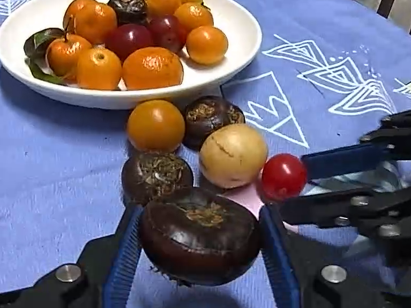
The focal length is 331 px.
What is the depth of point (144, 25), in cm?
29.5
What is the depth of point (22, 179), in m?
0.190
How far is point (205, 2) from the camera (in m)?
0.376
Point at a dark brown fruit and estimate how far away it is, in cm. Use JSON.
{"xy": [200, 243], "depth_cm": 9.5}
